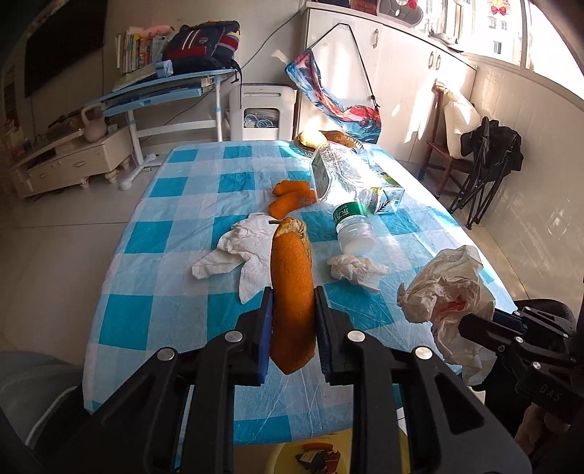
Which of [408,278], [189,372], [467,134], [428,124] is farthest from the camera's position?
[428,124]

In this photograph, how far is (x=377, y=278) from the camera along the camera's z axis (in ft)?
0.656

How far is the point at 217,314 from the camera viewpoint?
17.6cm

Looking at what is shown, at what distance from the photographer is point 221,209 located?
0.279 meters

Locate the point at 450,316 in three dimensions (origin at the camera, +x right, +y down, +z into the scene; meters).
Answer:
(0.109, 0.054, 0.117)

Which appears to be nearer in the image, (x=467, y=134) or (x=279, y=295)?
(x=279, y=295)

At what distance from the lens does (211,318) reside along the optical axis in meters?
0.172

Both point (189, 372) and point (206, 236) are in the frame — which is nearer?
point (189, 372)

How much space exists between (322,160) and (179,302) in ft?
0.756

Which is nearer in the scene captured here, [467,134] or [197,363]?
[197,363]

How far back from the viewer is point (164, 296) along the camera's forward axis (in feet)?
0.590

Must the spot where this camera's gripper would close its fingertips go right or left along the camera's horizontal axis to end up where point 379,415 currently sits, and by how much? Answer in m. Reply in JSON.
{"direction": "right", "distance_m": 0.024}

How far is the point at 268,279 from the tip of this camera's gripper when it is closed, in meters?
0.080

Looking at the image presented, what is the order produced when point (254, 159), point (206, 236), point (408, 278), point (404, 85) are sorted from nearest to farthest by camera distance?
point (408, 278) < point (206, 236) < point (254, 159) < point (404, 85)

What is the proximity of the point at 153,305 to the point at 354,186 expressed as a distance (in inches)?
9.55

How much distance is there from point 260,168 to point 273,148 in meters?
0.093

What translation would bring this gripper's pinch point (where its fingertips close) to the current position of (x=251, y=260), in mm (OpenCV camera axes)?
(-37, -13, 83)

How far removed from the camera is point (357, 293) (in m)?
0.202

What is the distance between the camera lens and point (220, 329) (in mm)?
166

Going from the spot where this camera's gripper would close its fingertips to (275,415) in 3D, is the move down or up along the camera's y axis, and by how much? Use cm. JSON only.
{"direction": "down", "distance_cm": 8.8}

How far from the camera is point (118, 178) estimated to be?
1.119 m

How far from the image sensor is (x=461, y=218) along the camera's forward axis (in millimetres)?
1064

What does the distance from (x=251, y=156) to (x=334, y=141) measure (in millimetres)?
171

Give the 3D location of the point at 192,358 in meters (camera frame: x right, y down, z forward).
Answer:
(-0.036, 0.045, 0.068)

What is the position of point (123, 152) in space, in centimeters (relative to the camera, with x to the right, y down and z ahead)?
(-108.2, -54.8, 108.3)

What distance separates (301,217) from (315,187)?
0.044 metres

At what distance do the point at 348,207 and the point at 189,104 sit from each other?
1.402 metres
